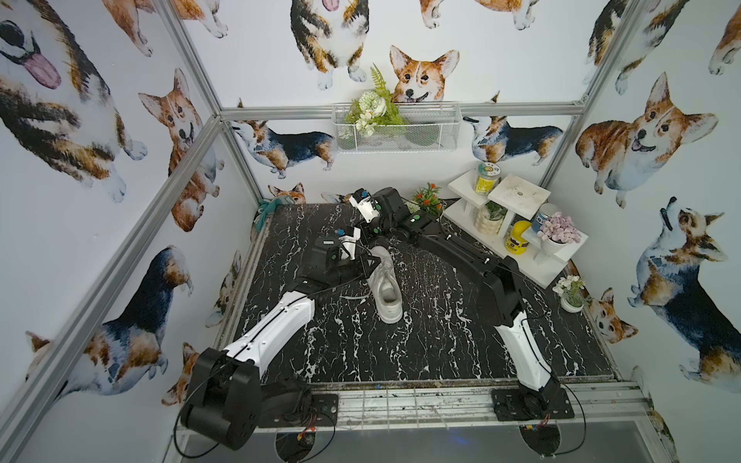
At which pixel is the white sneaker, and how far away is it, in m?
(384, 280), 0.899 m
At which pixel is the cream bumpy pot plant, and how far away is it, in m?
(488, 221), 1.069 m
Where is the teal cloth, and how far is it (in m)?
(266, 206), 1.207 m
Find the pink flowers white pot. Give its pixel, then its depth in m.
(559, 230), 0.804 m
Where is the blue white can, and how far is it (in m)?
(545, 211), 0.872 m
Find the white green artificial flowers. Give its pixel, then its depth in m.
(374, 107), 0.792 m
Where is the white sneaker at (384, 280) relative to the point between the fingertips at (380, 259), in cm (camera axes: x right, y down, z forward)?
1.1, 7.4, 7.8
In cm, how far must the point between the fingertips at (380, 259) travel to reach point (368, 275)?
10.7
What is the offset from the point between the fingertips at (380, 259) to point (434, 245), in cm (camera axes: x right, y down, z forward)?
12.4, -5.2, -18.1
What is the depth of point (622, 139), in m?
0.832
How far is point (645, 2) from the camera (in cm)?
72.6
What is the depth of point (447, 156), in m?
1.117
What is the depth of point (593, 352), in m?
0.847
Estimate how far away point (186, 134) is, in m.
0.806
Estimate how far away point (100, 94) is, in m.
0.555
